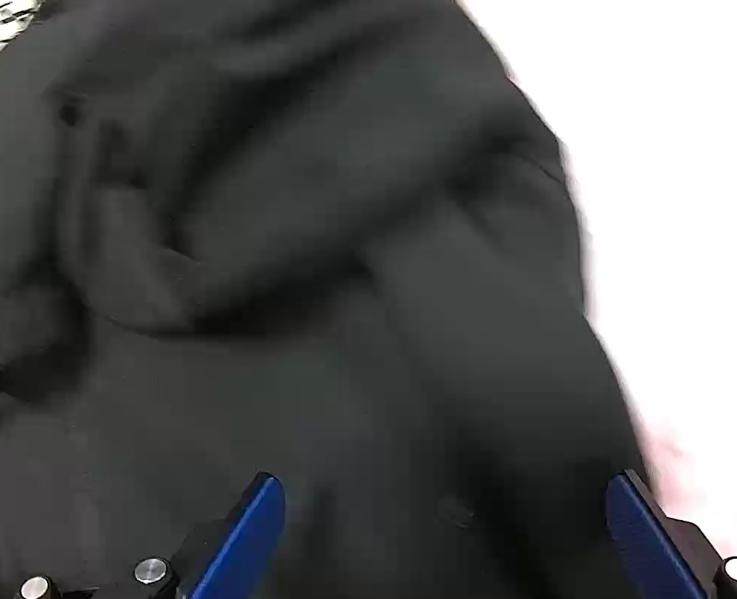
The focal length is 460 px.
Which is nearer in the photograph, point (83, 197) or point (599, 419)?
point (599, 419)

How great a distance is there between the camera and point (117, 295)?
0.159 m

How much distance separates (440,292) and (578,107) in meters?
0.099

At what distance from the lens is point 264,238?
14.0 cm

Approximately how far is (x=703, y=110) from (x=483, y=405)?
0.150m

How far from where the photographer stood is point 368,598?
119mm

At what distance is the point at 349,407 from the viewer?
0.136 metres

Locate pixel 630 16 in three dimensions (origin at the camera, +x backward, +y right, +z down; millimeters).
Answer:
(-153, 108, -132)

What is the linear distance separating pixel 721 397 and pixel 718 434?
1.3 cm

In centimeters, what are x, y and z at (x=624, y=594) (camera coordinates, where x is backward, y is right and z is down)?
(-9.8, 7.3, 8.5)

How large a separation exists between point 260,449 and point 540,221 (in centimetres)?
11.2

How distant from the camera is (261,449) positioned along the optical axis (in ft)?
0.457

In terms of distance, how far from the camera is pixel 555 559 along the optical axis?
106 millimetres

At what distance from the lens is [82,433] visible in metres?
0.157

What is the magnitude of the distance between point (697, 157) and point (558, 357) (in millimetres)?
105

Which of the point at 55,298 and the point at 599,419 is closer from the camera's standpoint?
the point at 599,419

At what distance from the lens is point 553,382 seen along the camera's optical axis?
0.380ft

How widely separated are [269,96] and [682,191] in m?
0.148

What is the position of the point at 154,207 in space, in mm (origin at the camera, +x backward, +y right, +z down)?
(-158, -81, -36)

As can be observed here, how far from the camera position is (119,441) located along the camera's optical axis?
0.152m

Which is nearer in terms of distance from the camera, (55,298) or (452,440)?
(452,440)
